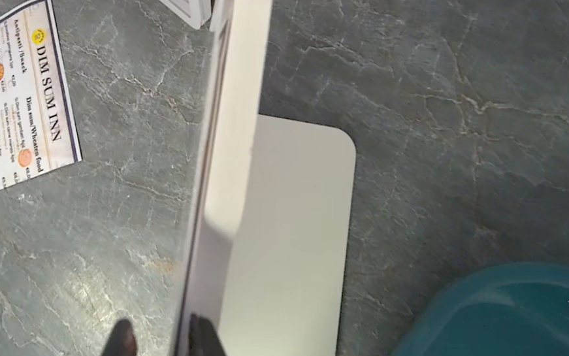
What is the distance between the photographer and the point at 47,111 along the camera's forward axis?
0.311 metres

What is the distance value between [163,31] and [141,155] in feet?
0.292

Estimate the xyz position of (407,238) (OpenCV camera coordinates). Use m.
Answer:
(0.066, 0.030, 0.301)

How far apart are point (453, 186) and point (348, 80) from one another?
82 mm

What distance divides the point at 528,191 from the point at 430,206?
0.164ft

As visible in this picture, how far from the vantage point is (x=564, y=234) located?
0.298 m

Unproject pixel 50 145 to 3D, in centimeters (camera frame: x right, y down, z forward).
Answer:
(-18.0, -2.1, 31.0)

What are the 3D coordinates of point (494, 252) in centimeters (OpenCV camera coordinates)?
(10.9, 3.5, 29.9)

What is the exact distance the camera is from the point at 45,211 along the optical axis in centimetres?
31.1

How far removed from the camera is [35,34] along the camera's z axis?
0.313 metres

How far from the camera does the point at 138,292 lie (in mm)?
306

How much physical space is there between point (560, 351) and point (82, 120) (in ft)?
1.019

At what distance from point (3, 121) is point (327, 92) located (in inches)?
10.03

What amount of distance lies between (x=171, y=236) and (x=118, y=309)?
2.40 inches

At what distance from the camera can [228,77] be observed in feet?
0.284

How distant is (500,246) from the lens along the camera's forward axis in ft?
0.981

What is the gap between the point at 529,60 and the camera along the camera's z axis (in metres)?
0.301

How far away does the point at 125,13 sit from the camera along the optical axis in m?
0.313
